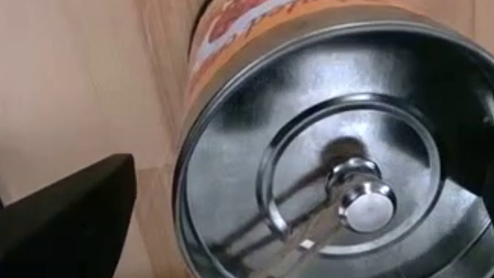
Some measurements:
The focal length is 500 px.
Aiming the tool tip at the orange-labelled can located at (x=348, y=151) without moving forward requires one centimetre to the right and one centimetre up.
